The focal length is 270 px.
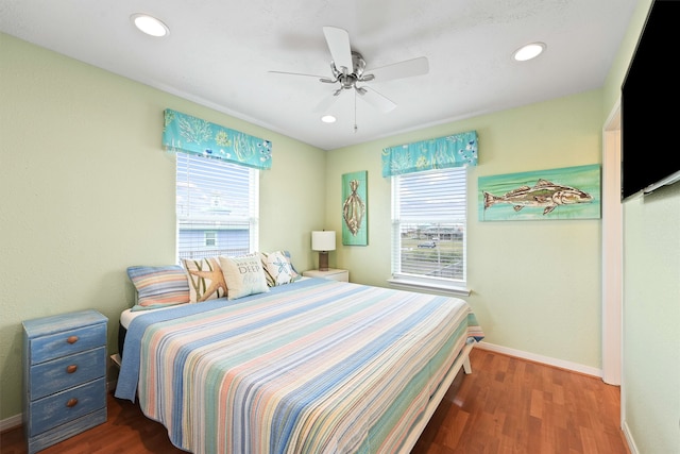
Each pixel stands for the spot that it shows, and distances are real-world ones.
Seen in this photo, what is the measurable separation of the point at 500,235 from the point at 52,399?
12.7 ft

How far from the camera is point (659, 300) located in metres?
1.27

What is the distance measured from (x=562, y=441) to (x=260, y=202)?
134 inches

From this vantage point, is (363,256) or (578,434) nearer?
(578,434)

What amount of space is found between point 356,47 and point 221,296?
232 cm

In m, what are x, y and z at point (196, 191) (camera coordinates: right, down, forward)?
(-1.50, -0.36, 2.84)

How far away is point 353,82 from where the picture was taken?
2.03 meters

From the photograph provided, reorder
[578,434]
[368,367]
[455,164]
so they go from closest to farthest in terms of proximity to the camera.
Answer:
[368,367] < [578,434] < [455,164]

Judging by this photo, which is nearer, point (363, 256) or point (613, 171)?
point (613, 171)

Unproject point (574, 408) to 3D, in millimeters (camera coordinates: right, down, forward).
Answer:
(1735, 1346, 2020)

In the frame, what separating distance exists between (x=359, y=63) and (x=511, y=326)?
9.67ft

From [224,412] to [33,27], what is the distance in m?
2.60

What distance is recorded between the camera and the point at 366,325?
1797 mm

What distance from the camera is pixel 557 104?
2.66m

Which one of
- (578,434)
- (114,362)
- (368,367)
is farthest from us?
(114,362)

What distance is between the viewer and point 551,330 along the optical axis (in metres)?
2.68

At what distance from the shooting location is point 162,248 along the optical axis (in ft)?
8.37

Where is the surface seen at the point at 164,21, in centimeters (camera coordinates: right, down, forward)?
(-110, -129, 171)

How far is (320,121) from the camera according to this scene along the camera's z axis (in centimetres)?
328

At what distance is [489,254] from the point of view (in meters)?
3.04

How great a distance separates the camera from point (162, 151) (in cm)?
255

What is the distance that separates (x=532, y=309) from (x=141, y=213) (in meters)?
3.87

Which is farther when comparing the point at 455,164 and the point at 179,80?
the point at 455,164
